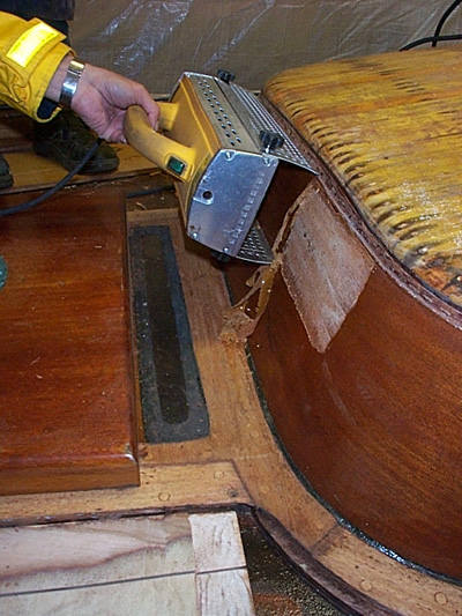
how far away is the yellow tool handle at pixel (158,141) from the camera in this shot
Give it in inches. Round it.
51 in

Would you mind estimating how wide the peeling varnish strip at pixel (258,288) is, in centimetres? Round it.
4 cm

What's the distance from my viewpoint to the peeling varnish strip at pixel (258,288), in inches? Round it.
56 in

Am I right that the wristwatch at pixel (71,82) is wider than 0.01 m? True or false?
True

